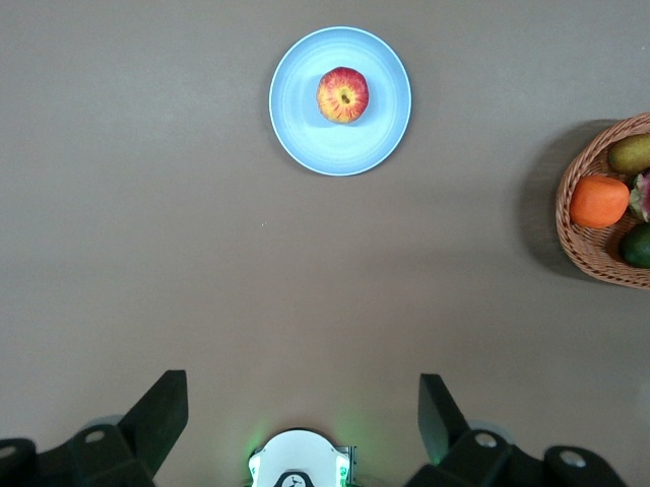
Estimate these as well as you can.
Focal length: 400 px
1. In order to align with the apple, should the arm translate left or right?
right
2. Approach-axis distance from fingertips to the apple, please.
36.5 cm
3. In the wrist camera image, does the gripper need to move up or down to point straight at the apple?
up
